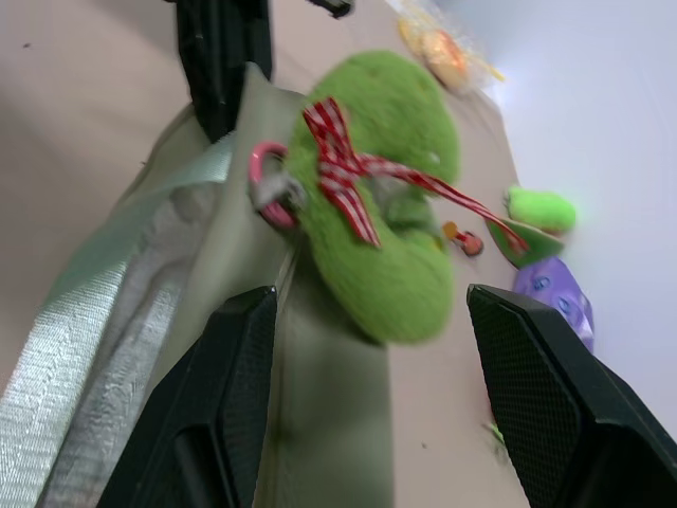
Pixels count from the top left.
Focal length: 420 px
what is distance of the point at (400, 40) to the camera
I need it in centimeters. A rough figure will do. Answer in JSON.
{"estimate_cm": 64}

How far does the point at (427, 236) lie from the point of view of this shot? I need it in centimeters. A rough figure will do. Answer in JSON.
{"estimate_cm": 12}

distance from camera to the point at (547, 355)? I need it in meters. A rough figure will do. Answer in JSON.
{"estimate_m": 0.07}

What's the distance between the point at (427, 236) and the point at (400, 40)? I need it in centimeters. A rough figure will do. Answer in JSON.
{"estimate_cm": 62}

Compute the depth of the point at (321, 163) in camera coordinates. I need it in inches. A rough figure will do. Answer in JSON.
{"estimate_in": 4}

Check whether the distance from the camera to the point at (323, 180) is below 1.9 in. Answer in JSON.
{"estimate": false}

